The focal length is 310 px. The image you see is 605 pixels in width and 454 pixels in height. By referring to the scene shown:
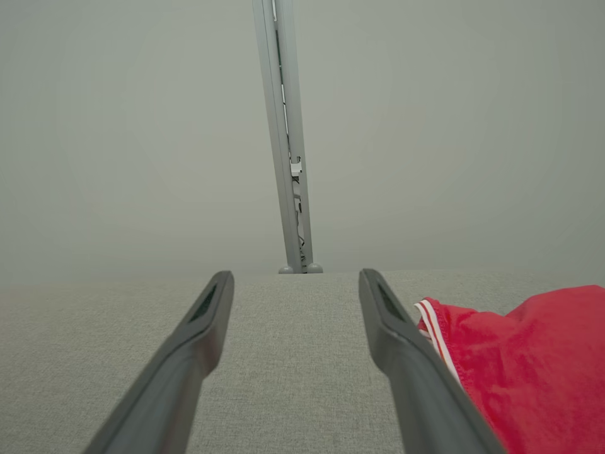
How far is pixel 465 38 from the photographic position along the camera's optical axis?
0.598 meters

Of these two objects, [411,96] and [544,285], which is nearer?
[544,285]

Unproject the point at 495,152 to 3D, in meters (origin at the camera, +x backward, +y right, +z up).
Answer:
(-0.656, 0.392, 0.152)

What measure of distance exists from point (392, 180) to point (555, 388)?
0.545m

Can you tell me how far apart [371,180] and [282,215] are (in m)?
0.216

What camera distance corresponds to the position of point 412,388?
2.55 inches

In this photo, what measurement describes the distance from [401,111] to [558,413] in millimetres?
584

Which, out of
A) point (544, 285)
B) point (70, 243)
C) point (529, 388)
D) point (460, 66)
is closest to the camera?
point (529, 388)

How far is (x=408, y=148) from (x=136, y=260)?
28.13 inches

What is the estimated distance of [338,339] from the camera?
30.4cm

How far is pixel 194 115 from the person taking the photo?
67.5 centimetres

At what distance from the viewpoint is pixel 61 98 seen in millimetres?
681

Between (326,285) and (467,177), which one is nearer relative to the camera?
(326,285)

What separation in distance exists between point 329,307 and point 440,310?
12.6 centimetres

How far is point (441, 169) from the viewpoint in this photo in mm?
676

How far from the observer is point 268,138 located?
2.236 feet

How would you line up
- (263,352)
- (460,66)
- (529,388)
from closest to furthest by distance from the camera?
(529,388)
(263,352)
(460,66)

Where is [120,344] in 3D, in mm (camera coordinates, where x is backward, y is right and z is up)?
(-324, -201, -129)

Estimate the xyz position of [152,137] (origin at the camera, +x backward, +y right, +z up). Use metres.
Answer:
(-0.696, -0.335, 0.198)

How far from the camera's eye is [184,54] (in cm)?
64.0

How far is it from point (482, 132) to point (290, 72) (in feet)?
1.323

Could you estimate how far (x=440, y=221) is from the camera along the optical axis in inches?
28.06
